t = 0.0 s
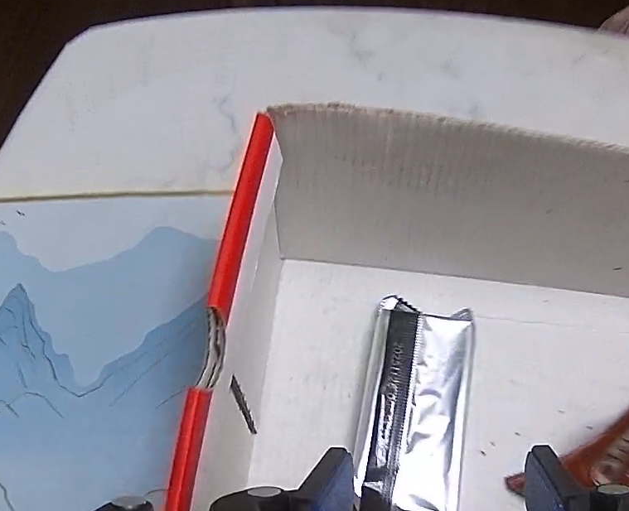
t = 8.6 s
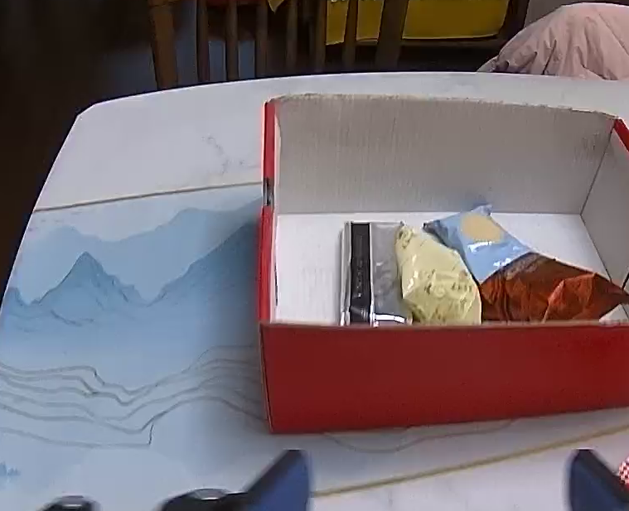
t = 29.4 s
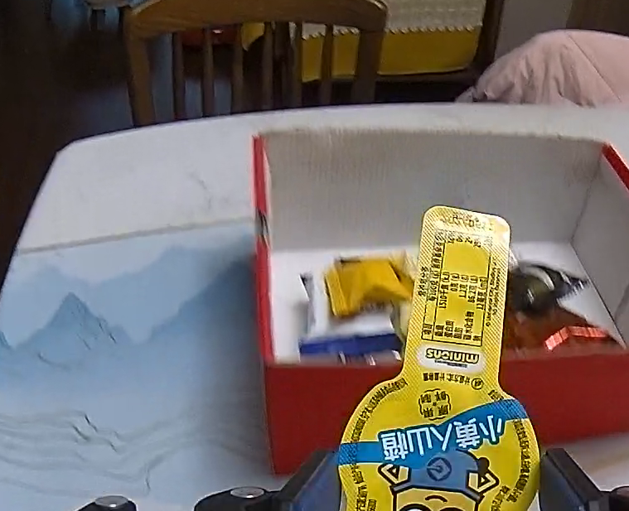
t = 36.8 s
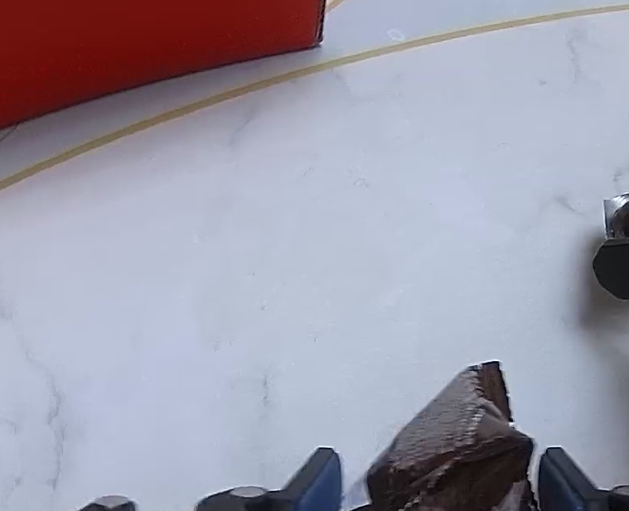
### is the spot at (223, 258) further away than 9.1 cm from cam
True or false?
True

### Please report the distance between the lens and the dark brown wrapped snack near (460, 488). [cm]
Approximately 13.3 cm

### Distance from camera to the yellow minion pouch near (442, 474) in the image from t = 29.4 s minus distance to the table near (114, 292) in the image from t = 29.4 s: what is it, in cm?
Approximately -31.8 cm

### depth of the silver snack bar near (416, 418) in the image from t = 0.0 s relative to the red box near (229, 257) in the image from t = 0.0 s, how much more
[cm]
Approximately 4.5 cm

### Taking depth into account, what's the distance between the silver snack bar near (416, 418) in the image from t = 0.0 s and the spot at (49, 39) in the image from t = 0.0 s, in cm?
Approximately 176.5 cm

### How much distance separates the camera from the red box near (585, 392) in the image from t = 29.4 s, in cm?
Approximately 31.2 cm

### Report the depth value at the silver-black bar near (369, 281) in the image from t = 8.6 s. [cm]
Approximately 42.5 cm

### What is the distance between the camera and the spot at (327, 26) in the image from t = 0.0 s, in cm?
Approximately 45.0 cm

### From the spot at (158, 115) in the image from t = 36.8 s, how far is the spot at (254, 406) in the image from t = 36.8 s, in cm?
Approximately 11.4 cm

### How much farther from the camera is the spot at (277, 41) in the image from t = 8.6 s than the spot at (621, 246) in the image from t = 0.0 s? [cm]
193.4 cm

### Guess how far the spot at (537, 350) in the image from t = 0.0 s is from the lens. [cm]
Approximately 30.1 cm

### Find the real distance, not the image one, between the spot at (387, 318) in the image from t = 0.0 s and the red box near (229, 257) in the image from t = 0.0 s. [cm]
Approximately 10.3 cm

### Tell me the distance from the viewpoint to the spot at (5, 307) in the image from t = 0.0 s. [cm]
Approximately 32.6 cm

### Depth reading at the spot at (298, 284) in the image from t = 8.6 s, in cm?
Approximately 45.2 cm

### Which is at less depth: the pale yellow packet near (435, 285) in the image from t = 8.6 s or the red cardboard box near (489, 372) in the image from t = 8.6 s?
The red cardboard box

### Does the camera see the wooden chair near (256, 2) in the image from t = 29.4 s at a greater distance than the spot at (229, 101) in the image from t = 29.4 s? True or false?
False

